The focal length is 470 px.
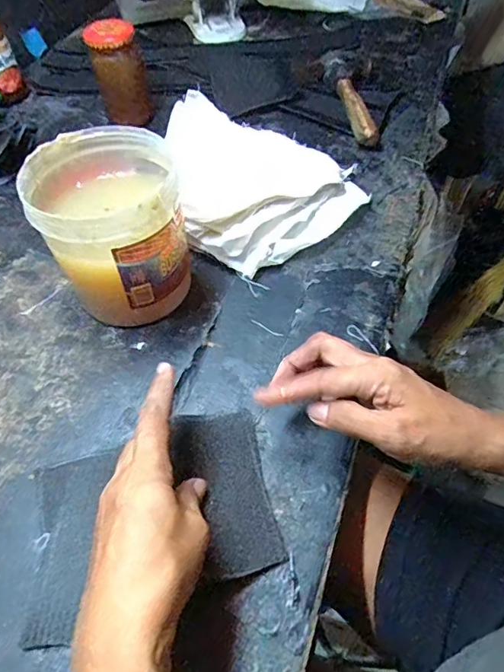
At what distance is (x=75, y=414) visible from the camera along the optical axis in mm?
379

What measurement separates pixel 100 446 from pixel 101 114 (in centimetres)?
49.3

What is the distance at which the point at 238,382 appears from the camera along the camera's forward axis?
392 mm

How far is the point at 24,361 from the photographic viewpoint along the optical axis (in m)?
0.412

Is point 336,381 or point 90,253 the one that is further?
point 90,253

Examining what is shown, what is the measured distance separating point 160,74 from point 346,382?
592mm

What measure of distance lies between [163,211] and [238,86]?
0.404 metres

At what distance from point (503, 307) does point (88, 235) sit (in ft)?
4.511

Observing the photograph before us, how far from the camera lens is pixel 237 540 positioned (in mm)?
309

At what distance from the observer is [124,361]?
0.407 meters

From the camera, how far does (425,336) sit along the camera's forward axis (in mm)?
1297

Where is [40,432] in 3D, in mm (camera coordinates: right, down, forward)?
(-168, 77, 370)

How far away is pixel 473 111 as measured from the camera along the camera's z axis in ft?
4.357

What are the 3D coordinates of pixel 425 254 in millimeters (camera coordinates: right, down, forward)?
(430, -202, 1174)

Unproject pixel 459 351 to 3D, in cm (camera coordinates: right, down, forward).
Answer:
(56.6, 4.2, 128.0)

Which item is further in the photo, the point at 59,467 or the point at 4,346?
the point at 4,346

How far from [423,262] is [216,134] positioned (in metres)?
0.767

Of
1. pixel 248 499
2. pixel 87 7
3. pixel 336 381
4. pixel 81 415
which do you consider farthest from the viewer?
pixel 87 7

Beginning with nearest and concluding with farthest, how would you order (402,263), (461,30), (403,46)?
(402,263) < (403,46) < (461,30)

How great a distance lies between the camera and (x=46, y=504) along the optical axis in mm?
331

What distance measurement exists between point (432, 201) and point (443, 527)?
0.954 m

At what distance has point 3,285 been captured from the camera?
1.532ft
